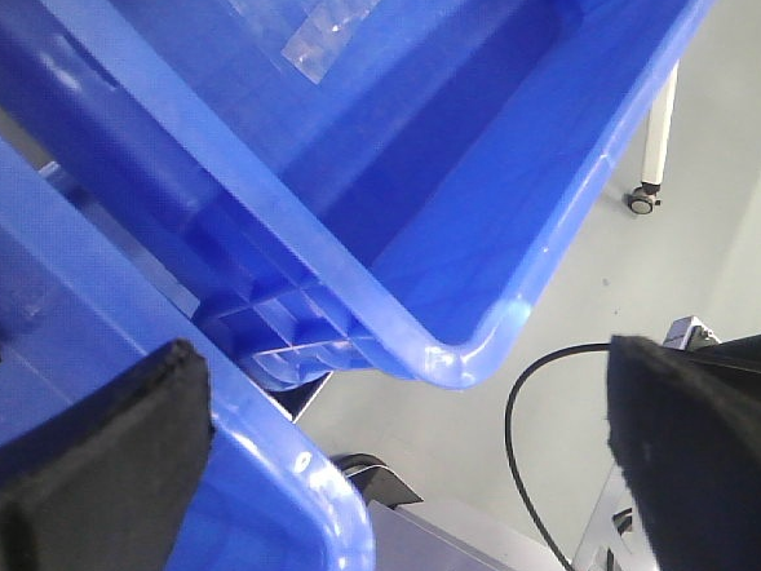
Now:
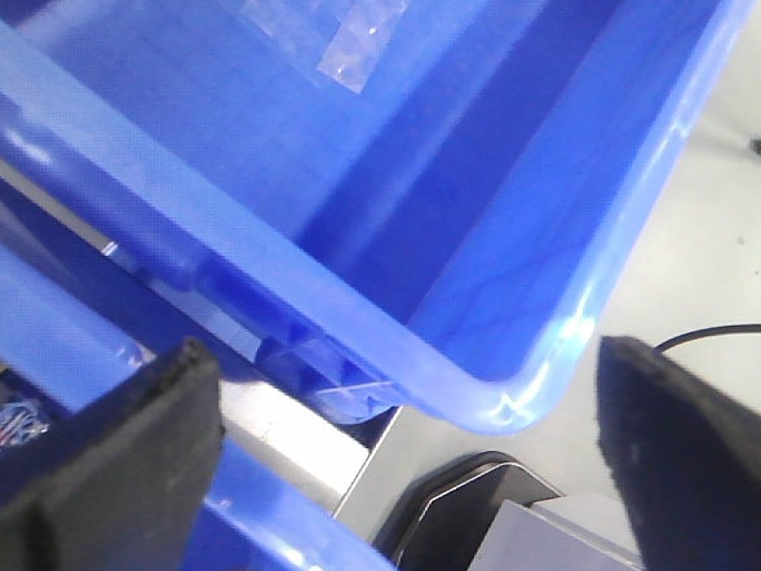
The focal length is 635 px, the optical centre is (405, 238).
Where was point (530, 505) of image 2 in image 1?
[394, 507]
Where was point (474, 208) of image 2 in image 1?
[409, 208]
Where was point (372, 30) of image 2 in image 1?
[335, 28]
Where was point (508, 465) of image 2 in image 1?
[378, 467]
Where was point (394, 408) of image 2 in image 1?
[323, 378]
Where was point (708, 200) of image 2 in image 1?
[583, 242]
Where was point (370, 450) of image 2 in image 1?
[293, 416]
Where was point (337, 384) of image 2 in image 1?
[288, 343]
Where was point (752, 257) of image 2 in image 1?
[613, 298]
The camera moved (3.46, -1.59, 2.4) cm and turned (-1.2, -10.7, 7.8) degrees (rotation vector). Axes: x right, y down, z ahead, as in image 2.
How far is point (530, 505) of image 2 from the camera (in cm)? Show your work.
Match in image 1: (394, 507)
Lens distortion: small
With the camera's turn undone = (394, 507) rotated by (1.2, 10.7, -7.8) degrees = (549, 487)
Parallax in x = 549 − 530 = 19 px
Pixels from centre = 549 − 405 = 144 px
Depth = (focal length × move right − pixels from centre × move ahead) / parallax = (635 × 3.46 − 144 × 2.4) / 19 = (2197.1 − 345.6) / 19 = 1851.5 / 19 = 97.4 cm
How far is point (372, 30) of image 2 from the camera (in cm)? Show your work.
Match in image 1: (335, 28)
Lens distortion: small
With the camera's turn undone = (335, 28) rotated by (1.2, 10.7, -7.8) degrees = (425, 18)
Parallax in x = 425 − 372 = 53 px
Pixels from centre = 425 − 405 = 20 px
Depth = (focal length × move right − pixels from centre × move ahead) / parallax = (635 × 3.46 − 20 × 2.4) / 53 = (2197.1 − 48) / 53 = 2149.1 / 53 = 40.5 cm
